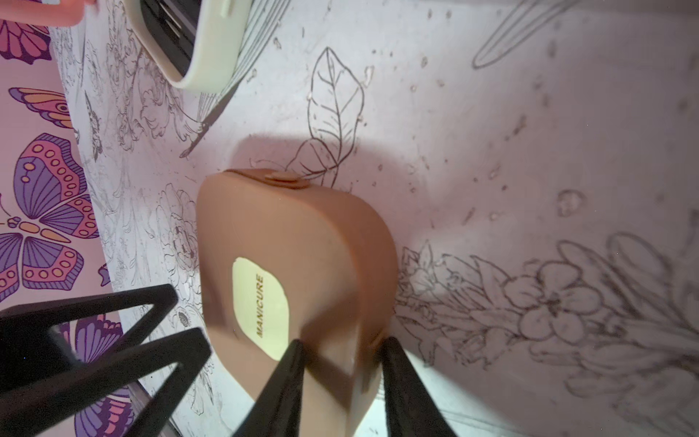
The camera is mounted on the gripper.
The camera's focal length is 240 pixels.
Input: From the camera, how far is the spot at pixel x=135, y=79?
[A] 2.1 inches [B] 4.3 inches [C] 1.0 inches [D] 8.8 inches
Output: D
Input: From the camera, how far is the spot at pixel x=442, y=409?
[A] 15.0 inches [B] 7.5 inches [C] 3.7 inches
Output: C
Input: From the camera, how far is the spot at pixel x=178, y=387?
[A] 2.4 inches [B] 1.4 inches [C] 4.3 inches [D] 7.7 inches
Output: C
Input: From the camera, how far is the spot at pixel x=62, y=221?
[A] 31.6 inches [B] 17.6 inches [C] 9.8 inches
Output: B
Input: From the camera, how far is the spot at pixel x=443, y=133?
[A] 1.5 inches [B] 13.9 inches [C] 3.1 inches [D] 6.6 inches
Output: C
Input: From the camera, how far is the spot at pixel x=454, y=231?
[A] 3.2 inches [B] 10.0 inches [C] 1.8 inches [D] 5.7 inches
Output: A
